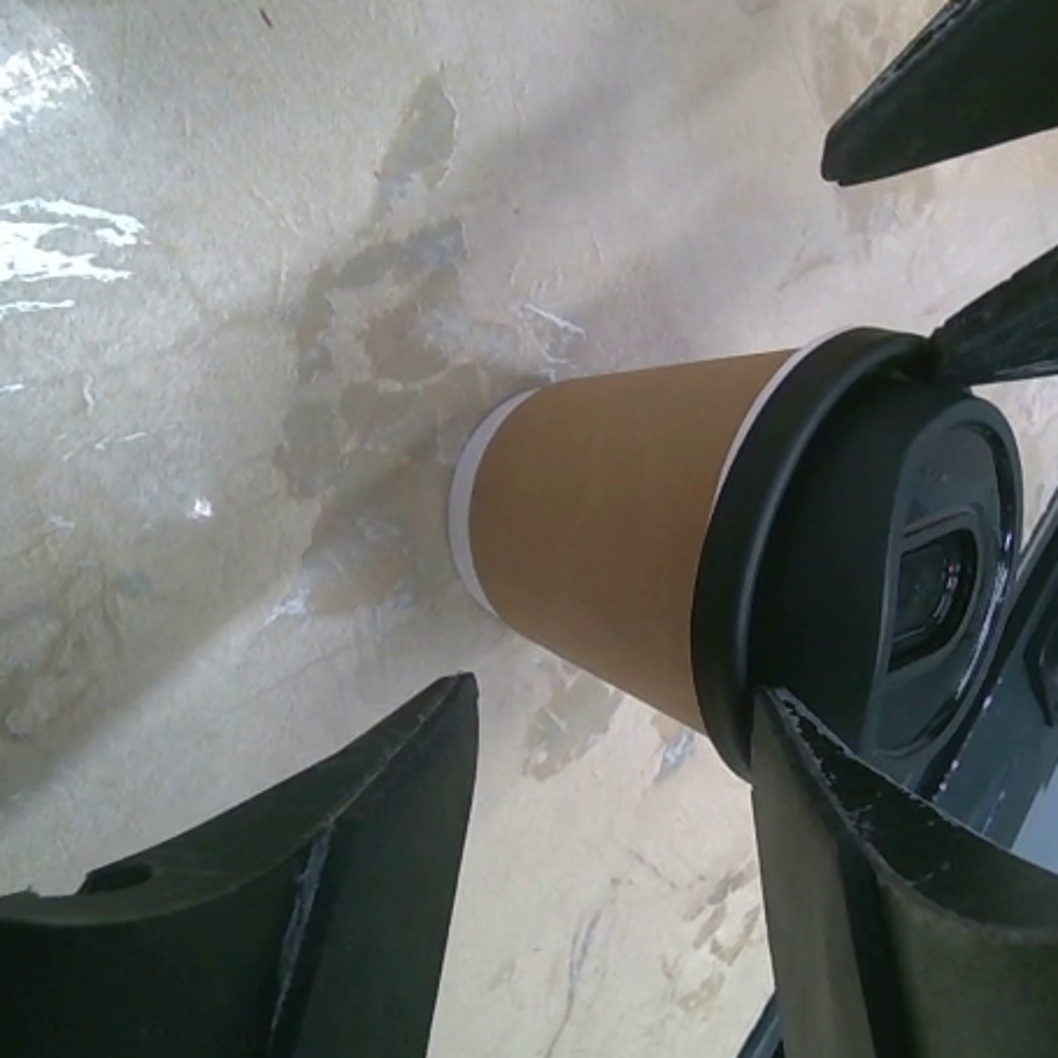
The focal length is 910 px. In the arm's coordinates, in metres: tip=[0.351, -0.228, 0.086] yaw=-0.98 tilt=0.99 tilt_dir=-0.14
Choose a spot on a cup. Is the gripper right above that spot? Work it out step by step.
Cup: at (598, 552)
Where the gripper would land: (369, 614)
Offset right in the image ≈ 0.013 m
Offset up in the image ≈ 0.020 m
Image right, in the arm's axes = (cos(yaw), sin(yaw)) = (cos(-0.98), sin(-0.98)) = (0.557, -0.830)
Image up, in the arm's axes = (-sin(yaw), cos(yaw)) = (0.830, 0.557)
Move = offset right × image right + offset up × image up = 0.013 × (0.557, -0.830) + 0.020 × (0.830, 0.557) = (0.024, 0.000) m
New position = tip + move = (0.351, -0.228) + (0.024, 0.000) = (0.375, -0.228) m
Length of the move = √(0.024² + 0.000²) = 0.024 m
Lined up (within 0.02 m)? 0.024 ≥ 0.02, so no
